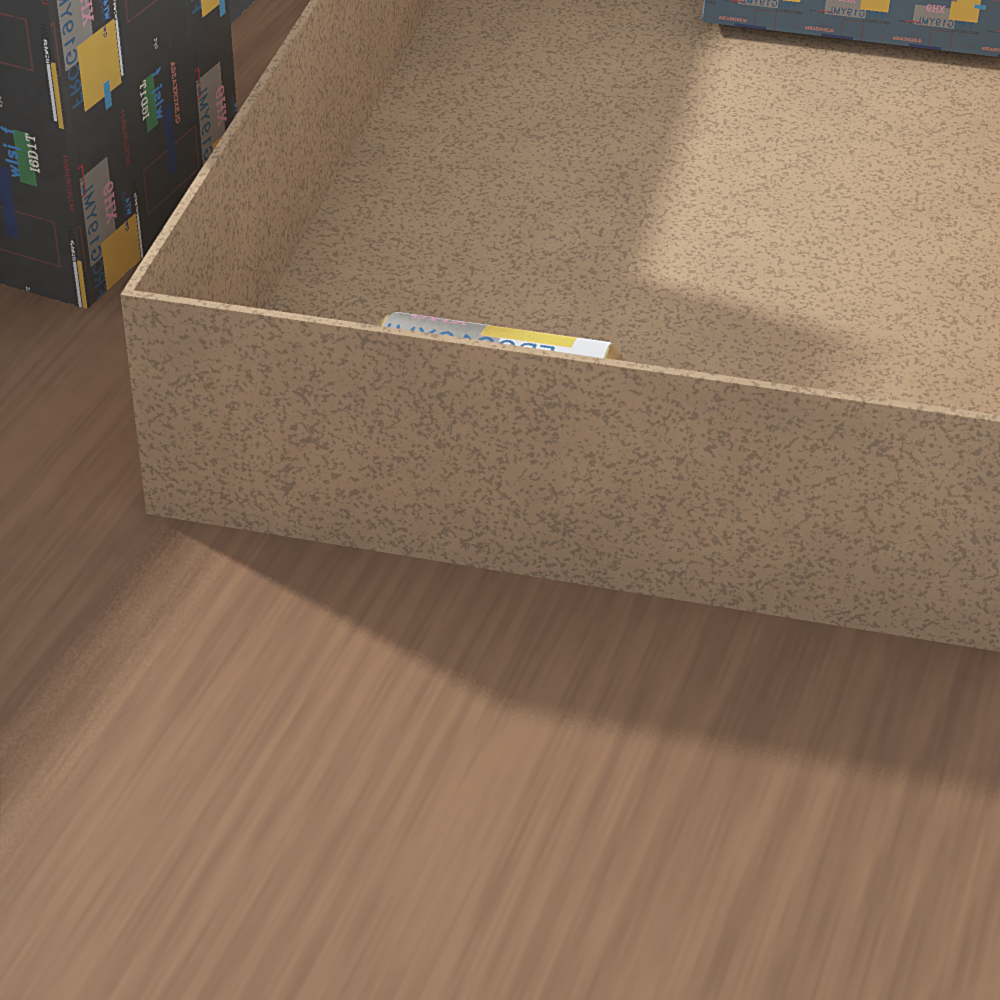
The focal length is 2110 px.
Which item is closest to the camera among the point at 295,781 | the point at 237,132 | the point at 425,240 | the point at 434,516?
the point at 295,781

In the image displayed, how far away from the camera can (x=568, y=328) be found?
1.072 meters

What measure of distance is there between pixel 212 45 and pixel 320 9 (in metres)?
0.067

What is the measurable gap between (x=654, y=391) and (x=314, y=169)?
0.350m

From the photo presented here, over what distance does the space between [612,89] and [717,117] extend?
0.068 meters

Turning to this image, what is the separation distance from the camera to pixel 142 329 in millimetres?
891

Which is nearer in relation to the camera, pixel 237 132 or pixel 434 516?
pixel 434 516

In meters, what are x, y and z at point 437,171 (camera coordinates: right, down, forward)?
(-0.035, -0.185, 1.187)

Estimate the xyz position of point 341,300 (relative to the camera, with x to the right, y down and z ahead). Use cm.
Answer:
(-8.2, -10.3, 108.7)

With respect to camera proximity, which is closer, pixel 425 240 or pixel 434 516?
pixel 434 516

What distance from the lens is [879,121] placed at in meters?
1.239

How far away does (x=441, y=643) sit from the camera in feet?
2.942

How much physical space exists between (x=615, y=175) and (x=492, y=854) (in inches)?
19.68

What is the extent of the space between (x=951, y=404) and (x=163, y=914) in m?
0.468

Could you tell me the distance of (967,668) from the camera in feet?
2.921

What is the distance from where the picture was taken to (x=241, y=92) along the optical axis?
125.9 centimetres

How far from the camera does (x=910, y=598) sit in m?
0.891

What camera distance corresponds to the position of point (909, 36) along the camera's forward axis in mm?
1290

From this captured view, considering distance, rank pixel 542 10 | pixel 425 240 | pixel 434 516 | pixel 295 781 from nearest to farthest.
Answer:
pixel 295 781
pixel 434 516
pixel 425 240
pixel 542 10

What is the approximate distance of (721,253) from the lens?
1.127 meters

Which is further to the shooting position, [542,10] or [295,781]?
[542,10]

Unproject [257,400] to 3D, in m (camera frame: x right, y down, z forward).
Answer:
(-0.104, -0.043, 0.902)

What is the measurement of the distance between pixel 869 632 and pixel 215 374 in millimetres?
301
